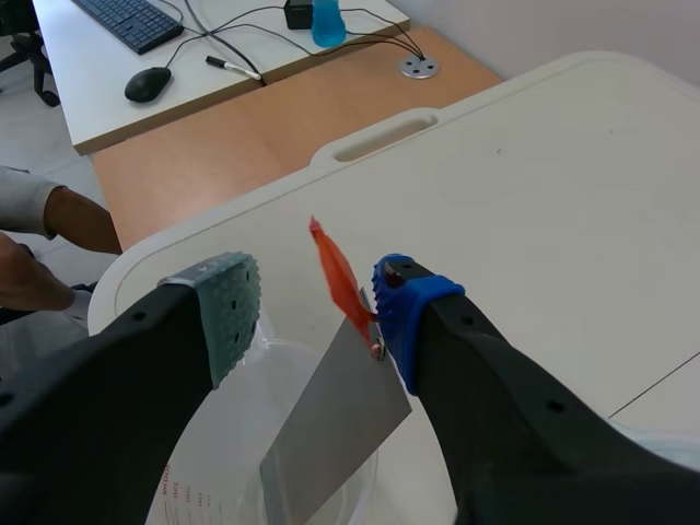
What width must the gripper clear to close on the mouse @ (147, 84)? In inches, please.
Approx. 2.1 in.
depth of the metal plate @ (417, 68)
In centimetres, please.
Approx. 78.1 cm.
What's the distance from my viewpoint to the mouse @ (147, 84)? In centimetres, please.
Approx. 75.5 cm.
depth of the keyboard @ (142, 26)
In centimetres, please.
Approx. 88.1 cm.
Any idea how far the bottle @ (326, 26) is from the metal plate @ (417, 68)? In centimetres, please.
Approx. 19.3 cm.
